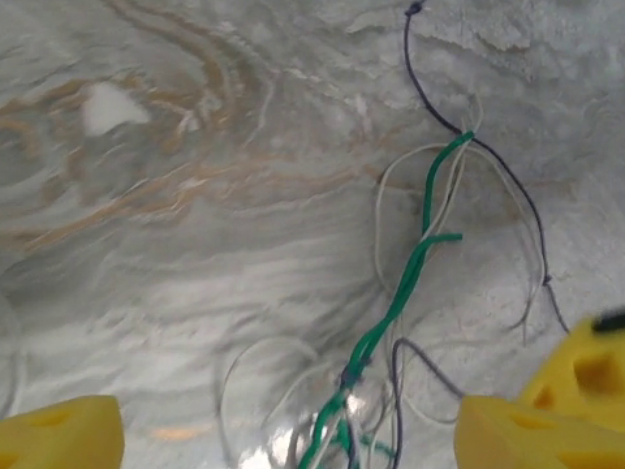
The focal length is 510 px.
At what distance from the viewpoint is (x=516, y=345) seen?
255 mm

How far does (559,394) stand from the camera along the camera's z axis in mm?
132

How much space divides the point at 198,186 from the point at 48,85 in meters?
0.059

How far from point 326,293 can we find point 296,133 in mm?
65

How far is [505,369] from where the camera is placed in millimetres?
251

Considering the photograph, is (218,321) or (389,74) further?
(389,74)

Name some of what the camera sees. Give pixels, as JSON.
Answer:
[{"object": "green strand", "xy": [412, 278]}]

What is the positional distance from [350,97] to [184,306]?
0.113m

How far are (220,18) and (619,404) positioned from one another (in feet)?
0.583

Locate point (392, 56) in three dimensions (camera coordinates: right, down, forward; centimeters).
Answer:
(3.6, -8.1, 23.4)

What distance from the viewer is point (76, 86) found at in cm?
16.5

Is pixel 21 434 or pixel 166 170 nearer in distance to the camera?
pixel 21 434

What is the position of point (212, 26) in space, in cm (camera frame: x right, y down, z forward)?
(-3.8, -7.9, 19.2)

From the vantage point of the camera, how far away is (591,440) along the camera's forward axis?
75 millimetres

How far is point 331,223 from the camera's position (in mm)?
210

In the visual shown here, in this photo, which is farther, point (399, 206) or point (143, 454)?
point (399, 206)

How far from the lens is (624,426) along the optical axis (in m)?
0.122

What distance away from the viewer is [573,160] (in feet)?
0.959
